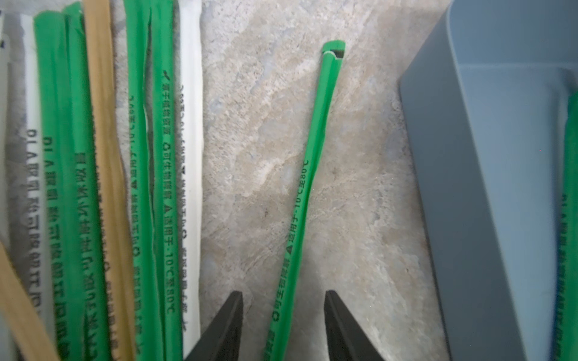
camera-to-surface at (453, 204) distance: 9 centimetres.
camera-to-surface at (53, 13) distance: 10 centimetres.
camera-to-surface at (280, 84) distance: 12 centimetres.
camera-to-surface at (235, 164) distance: 11 centimetres.
camera-to-surface at (205, 95) distance: 11 centimetres.
camera-to-surface at (253, 55) distance: 12 centimetres.
line length the surface at (280, 84) to the surface at (205, 95): 4 centimetres.
the surface at (235, 103) camera distance: 11 centimetres.
